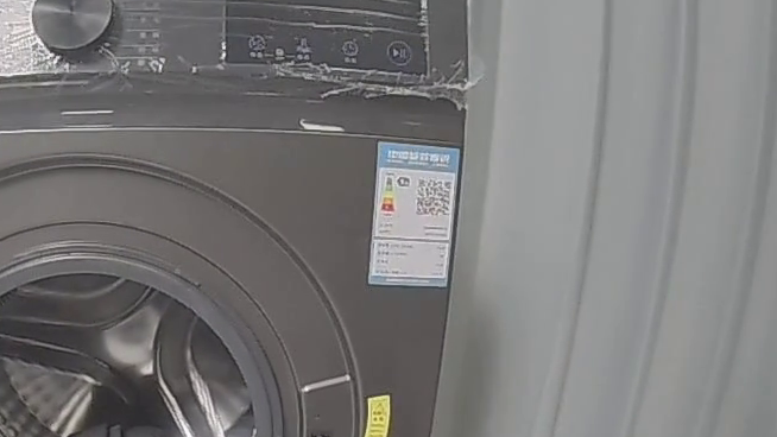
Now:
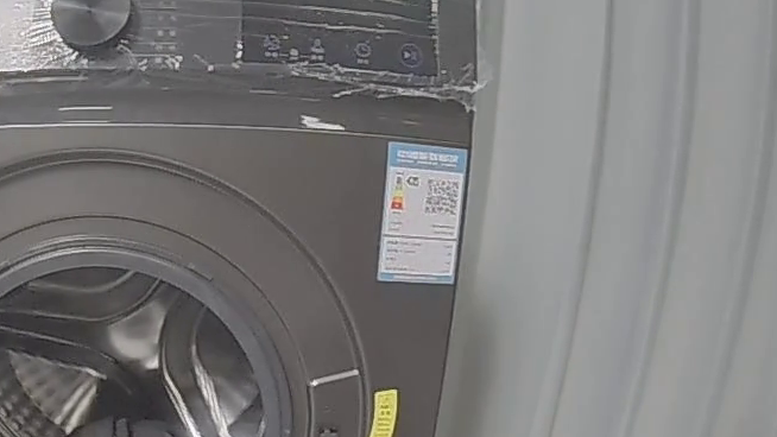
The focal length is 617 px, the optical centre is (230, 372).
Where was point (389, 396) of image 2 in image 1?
[381, 401]
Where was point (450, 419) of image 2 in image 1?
[449, 423]
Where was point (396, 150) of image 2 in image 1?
[386, 150]
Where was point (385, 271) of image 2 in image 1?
[377, 274]
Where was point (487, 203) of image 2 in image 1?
[485, 204]
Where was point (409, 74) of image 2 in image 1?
[398, 72]
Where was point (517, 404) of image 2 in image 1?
[518, 406]
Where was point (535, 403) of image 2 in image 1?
[536, 404]
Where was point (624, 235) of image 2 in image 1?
[624, 234]
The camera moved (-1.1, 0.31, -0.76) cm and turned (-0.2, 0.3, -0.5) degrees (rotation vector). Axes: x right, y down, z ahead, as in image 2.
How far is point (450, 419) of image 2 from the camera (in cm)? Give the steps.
In image 1: (449, 423)
Lens distortion: too large to triangulate
Estimated depth ≈ 114.7 cm
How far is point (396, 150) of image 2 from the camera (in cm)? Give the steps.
In image 1: (386, 150)
Lens distortion: too large to triangulate
Estimated depth ≈ 45.6 cm
